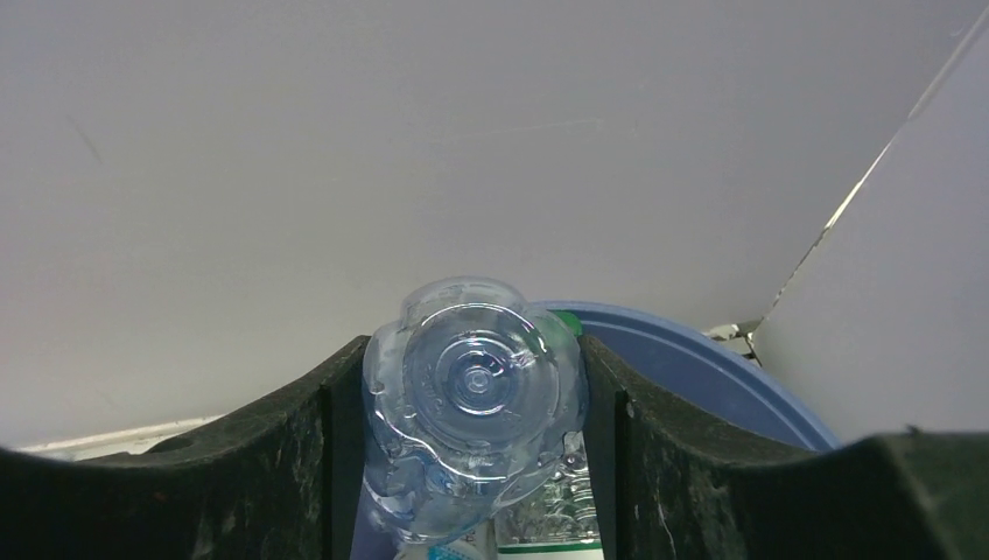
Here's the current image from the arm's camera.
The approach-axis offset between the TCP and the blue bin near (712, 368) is 41 mm.
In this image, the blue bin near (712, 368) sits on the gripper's right.
